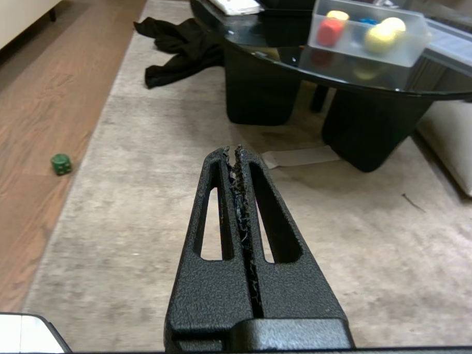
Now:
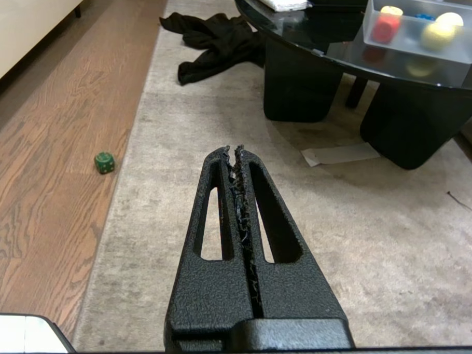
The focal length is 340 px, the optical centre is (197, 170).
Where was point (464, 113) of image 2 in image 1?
[415, 116]
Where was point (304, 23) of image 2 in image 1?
[257, 26]
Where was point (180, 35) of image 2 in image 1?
[152, 39]
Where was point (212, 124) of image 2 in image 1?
[175, 127]
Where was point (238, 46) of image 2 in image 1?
[208, 51]
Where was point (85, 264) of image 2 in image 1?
[31, 265]
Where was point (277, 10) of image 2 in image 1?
[229, 14]
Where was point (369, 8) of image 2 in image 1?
[313, 12]
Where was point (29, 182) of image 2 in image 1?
out of view
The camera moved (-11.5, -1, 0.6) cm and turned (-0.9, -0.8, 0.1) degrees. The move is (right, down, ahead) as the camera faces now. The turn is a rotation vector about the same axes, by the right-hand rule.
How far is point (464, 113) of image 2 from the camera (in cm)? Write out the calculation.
Same point in image 1: (415, 116)
Lens distortion: too large to triangulate
Estimated depth ≈ 88.0 cm
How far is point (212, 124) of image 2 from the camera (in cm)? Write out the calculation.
Same point in image 1: (175, 127)
Lens distortion: small
Corrected for the turn = (175, 127) rotated by (0.9, 0.8, -0.1) degrees = (180, 122)
Parallax in x = 180 − 212 = -32 px
Pixels from centre = 180 − 197 = -17 px
Depth = (focal length × move right − pixels from centre × move ahead) ÷ parallax = (340 × (-11.5) − (-17) × 0.6) ÷ (-32) = (-3910 − (-10.2)) ÷ (-32) = -3899.8 ÷ (-32) = 121.9 cm
